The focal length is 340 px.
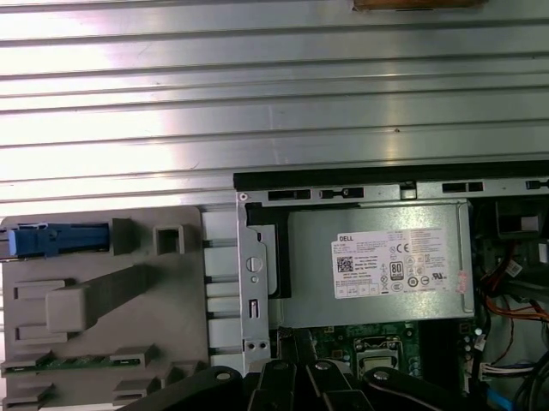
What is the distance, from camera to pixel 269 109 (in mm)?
384

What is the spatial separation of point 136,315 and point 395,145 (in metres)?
0.345

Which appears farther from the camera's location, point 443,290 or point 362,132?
point 362,132

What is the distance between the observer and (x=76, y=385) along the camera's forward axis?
36.0 centimetres

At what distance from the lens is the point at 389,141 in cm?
38.6

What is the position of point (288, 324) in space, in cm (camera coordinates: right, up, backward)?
(0.9, -7.5, -21.9)

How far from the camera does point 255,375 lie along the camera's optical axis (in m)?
0.109

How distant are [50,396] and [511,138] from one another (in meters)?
0.589

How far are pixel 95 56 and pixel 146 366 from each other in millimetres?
351

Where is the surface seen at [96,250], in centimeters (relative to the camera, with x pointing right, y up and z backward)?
(-16.8, -3.8, -31.7)

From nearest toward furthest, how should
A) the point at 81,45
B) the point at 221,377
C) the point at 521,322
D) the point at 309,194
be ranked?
the point at 221,377, the point at 309,194, the point at 521,322, the point at 81,45

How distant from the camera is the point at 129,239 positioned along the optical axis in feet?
1.190

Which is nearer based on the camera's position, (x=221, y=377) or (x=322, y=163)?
(x=221, y=377)

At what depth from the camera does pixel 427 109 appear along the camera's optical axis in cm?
38.9

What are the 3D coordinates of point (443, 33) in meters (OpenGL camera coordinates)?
(0.197, 0.206, -0.392)

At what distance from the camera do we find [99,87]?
0.380m

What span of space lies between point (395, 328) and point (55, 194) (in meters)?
0.401

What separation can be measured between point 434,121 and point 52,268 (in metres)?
0.457

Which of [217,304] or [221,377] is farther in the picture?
[217,304]

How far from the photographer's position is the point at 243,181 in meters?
0.209

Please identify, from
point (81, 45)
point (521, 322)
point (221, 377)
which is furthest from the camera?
point (81, 45)

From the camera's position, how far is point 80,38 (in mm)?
382

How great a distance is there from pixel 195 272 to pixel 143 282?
0.055 meters
